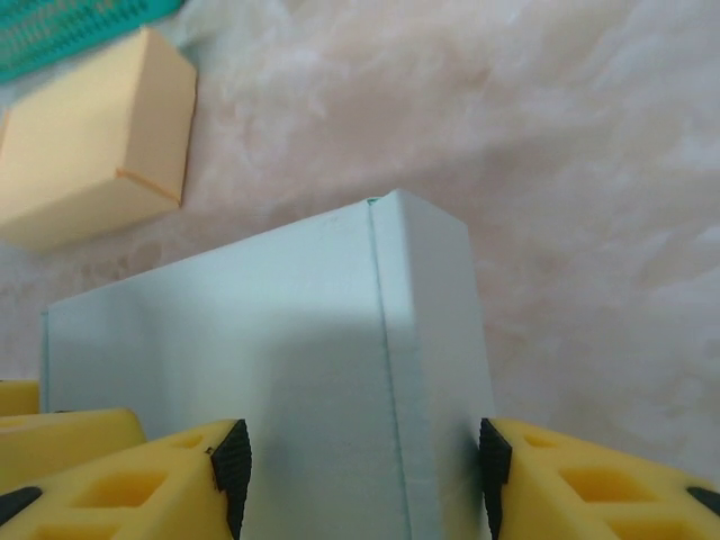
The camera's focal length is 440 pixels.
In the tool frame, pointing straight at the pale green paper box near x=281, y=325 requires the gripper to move up.
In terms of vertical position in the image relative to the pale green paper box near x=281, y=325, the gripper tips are further down.
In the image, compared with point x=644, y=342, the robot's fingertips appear lower.
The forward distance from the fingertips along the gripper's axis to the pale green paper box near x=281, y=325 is 1.3 centimetres.
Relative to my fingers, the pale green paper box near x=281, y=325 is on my left.
